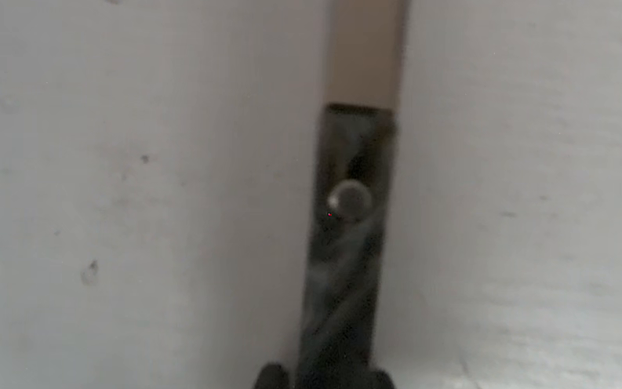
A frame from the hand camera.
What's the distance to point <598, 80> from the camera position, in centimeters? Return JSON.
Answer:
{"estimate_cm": 8.0}
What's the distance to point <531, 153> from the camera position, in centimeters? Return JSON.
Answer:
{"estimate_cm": 8.5}
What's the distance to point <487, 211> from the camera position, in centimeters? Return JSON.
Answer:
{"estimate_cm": 9.0}
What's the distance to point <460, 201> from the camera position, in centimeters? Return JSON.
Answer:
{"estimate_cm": 9.0}
